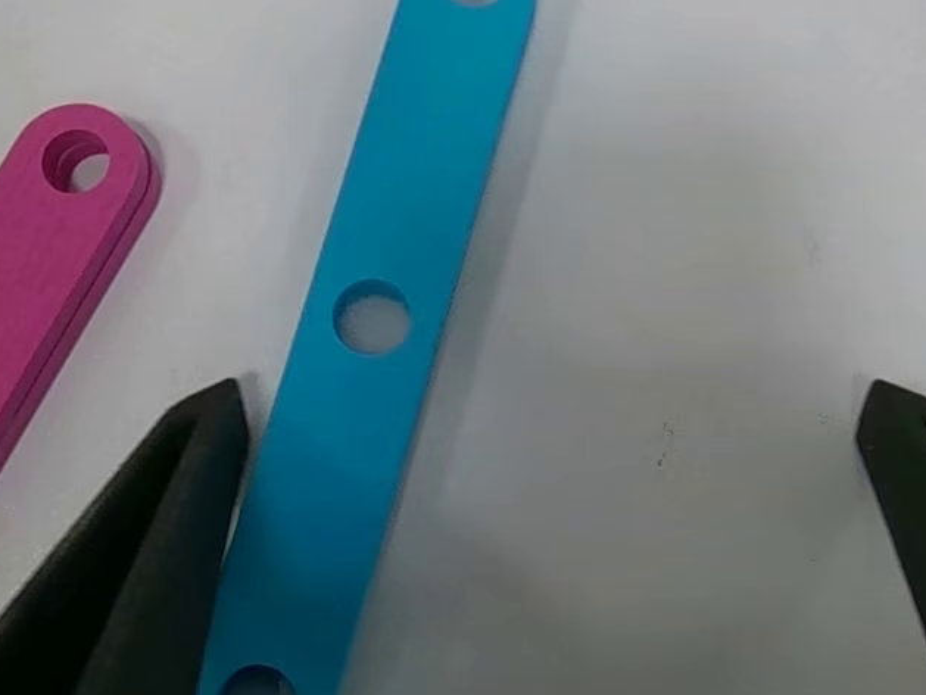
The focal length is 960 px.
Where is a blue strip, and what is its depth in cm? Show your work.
Pixel: (339, 430)
Endpoints: (298, 329), (431, 367)
Span in the image = √((431 - 298)² + (367 - 329)²) = 138 px
Physical span ≈ 1.8 cm
Depth = focal length × physical span / span in the image = 960 × 1.8 / 138 = 12.5 cm
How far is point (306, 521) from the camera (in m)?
0.119
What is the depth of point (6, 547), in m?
0.127
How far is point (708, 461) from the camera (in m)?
0.129
